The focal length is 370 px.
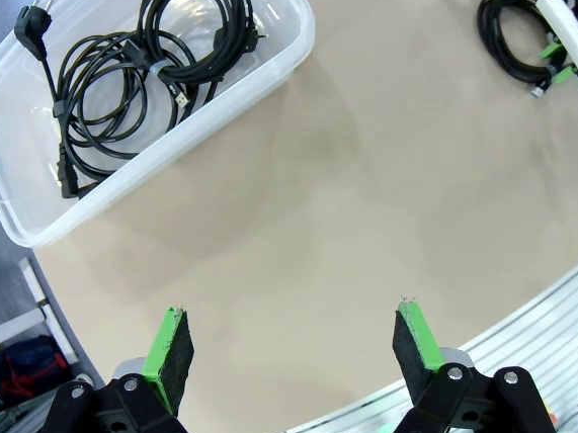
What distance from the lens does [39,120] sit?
1.185ft

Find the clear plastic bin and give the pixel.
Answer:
(274,55)

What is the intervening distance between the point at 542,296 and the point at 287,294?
0.45 meters

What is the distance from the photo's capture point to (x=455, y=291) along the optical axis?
1.221 feet

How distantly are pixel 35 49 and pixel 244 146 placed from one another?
0.788 feet

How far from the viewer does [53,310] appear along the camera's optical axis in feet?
4.29

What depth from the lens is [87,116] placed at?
36.6 centimetres

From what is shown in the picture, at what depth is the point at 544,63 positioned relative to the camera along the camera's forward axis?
0.35 metres

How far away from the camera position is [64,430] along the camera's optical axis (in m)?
0.07

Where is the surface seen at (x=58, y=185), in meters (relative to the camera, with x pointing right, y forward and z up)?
(-0.264, 0.362, 0.036)

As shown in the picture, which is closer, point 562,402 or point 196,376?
point 196,376

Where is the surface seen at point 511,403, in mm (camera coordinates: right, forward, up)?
(58, 75, -49)

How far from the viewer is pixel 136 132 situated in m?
0.36

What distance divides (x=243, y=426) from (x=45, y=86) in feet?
1.55

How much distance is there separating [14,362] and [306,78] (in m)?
1.65

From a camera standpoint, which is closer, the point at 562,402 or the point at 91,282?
the point at 91,282

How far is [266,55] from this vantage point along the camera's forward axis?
35.9cm

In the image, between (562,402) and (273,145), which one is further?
(562,402)
